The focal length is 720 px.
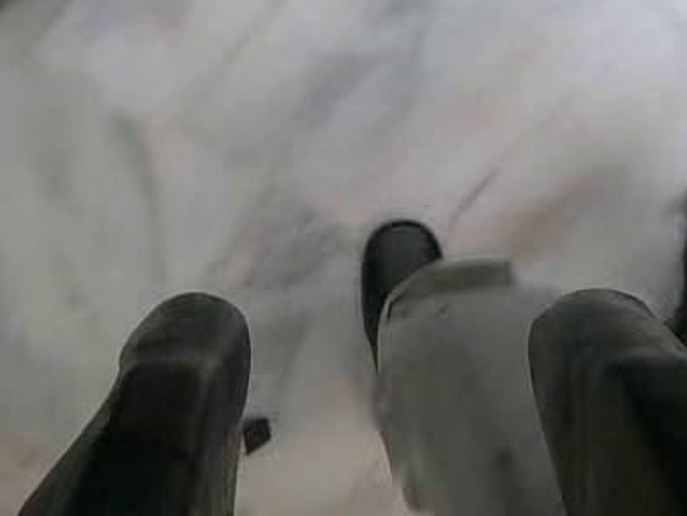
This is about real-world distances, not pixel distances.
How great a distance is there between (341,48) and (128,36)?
169mm

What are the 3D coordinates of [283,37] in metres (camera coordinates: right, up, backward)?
(-0.046, 0.171, -0.568)

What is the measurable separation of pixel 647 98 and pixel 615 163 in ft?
0.180

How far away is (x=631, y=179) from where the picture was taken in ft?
1.895

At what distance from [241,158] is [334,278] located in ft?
0.406

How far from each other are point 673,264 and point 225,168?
1.227 feet

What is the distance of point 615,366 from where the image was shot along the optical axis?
78 mm

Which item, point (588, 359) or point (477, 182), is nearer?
point (588, 359)

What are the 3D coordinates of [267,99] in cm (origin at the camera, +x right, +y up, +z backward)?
(-6.0, 12.5, -57.6)

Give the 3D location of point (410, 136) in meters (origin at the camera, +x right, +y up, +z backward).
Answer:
(0.054, 0.096, -0.577)

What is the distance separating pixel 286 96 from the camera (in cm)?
57.5

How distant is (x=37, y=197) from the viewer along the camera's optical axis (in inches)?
23.61

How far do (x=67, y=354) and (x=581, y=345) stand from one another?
60.2 centimetres

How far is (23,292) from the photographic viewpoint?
24.18 inches

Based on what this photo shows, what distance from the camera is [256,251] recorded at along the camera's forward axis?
59.7cm

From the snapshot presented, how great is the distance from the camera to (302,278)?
598 millimetres

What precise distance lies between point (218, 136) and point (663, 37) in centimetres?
35.5

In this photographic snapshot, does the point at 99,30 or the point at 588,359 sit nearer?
the point at 588,359

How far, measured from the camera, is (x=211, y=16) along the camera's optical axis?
0.567 meters

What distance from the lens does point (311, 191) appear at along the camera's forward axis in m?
0.587

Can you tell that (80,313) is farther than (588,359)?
Yes
